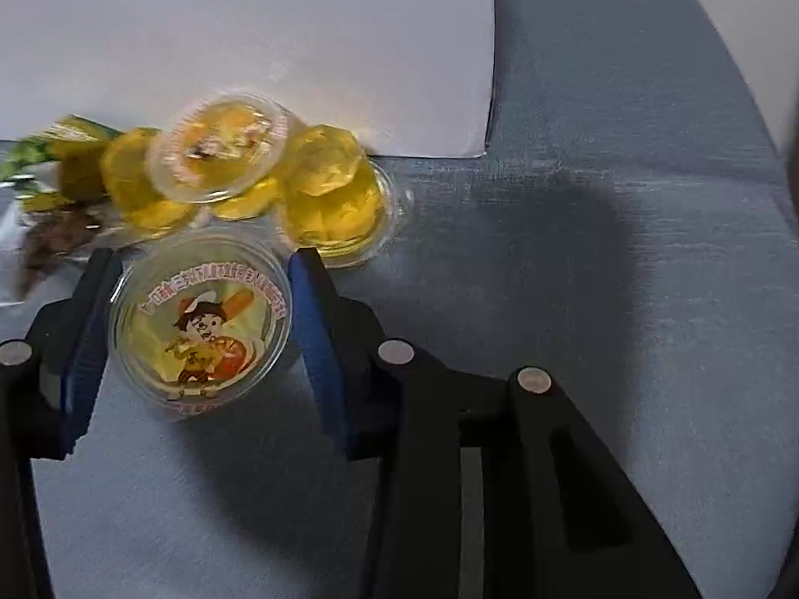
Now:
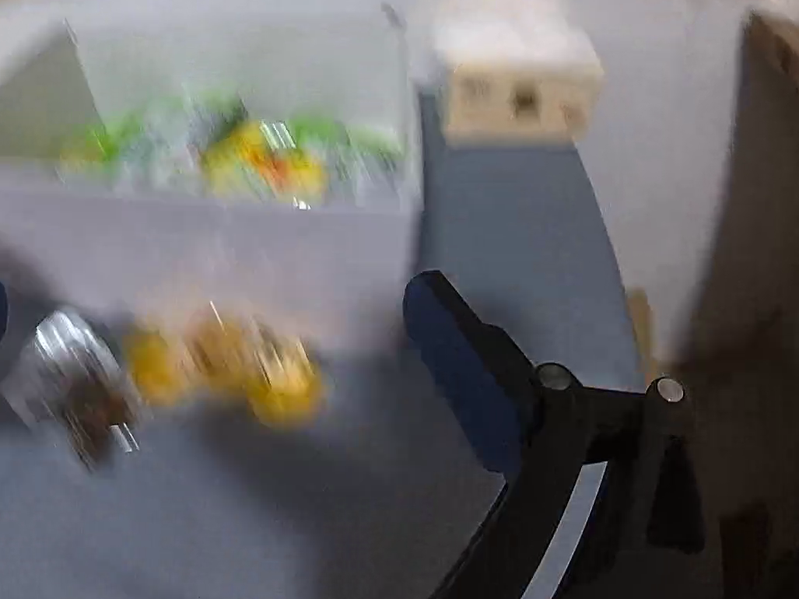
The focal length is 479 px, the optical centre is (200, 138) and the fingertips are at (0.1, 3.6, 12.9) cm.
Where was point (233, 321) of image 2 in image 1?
[246, 106]
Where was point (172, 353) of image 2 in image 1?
[159, 150]
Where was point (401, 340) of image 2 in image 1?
[486, 131]
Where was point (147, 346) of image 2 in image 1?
[129, 146]
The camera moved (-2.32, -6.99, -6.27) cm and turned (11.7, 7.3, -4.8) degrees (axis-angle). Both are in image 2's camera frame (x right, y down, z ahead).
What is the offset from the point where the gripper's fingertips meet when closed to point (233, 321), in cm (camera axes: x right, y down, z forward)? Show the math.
In image 1: (246, 106)
Lens distortion: too large to triangulate
Depth ≈ 22.9 cm
Right of the camera ≈ 1.7 cm
Down from the camera ≈ 9.2 cm
From the fingertips = (right, down, depth) - fingertips = (1.7, 9.2, 22.9) - (0.1, 3.6, 12.9) = (1.6, 5.6, 10.0) cm
Would closing now pinch that exact spot? no
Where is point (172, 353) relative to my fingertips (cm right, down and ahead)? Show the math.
In image 1: (159, 150)
Lens distortion: too large to triangulate
Depth ≈ 22.1 cm
Right of the camera ≈ -1.4 cm
Down from the camera ≈ 10.7 cm
From the fingertips = (right, down, depth) - fingertips = (-1.4, 10.7, 22.1) - (0.1, 3.6, 12.9) = (-1.5, 7.1, 9.2) cm
Would closing now pinch that exact spot? no
